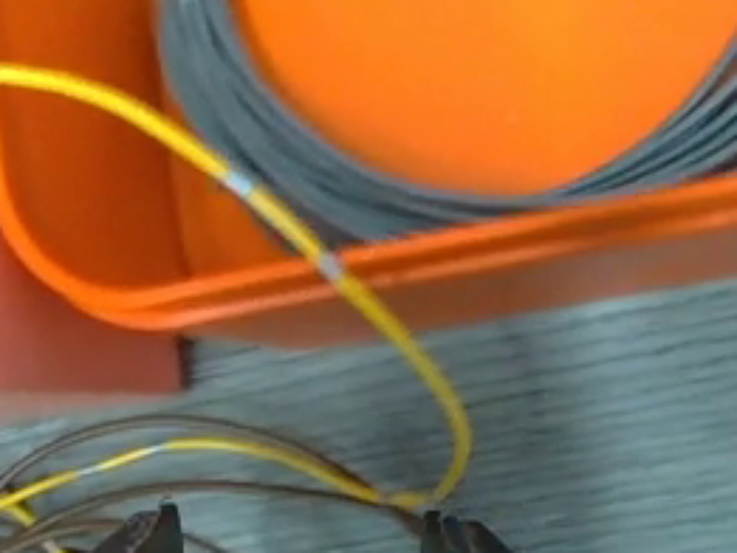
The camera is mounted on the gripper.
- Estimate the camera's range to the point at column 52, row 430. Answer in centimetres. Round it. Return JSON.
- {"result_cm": 19}
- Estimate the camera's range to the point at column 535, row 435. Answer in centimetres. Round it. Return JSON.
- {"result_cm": 17}
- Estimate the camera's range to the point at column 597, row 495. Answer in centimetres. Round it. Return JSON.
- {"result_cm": 17}
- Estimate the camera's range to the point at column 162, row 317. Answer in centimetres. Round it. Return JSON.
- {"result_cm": 13}
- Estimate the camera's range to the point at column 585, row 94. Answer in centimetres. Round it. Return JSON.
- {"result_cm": 17}
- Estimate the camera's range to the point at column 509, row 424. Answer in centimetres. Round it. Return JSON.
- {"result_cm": 17}
